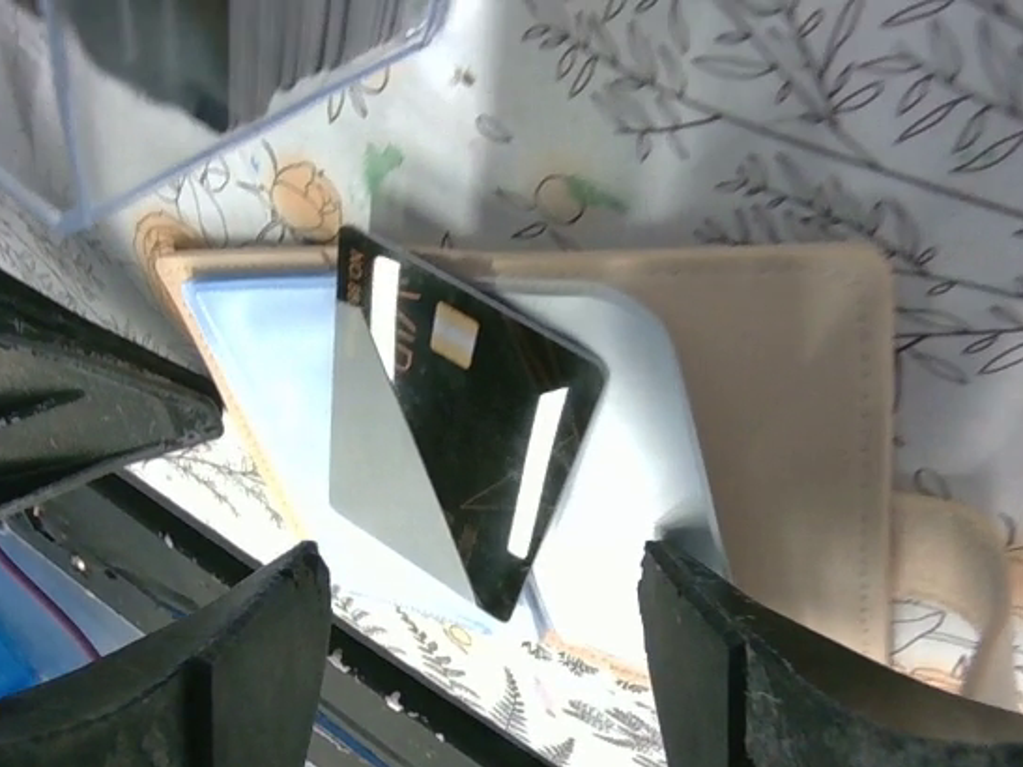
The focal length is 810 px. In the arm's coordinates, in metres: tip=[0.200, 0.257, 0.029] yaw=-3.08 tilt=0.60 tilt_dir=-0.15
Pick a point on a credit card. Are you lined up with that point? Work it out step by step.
Credit card: at (474, 431)
Where the gripper would land, going straight down: (529, 505)
Offset right in the picture: about -0.013 m
Offset up in the picture: about 0.014 m
Picture right, in the arm's axes = (cos(yaw), sin(yaw)) = (cos(-3.08), sin(-3.08)) = (-0.998, -0.062)
Picture up, in the arm's axes = (-sin(yaw), cos(yaw)) = (0.062, -0.998)
Move = offset right * picture right + offset up * picture up = -0.013 * (-0.998, -0.062) + 0.014 * (0.062, -0.998) = (0.014, -0.013) m
Goal = tip + move = (0.200, 0.257) + (0.014, -0.013) = (0.214, 0.244) m
Distance to move = sqrt(0.014^2 + (-0.013)^2) = 0.019 m
Lined up (within 0.02 m)? 0.019 < 0.02, so yes
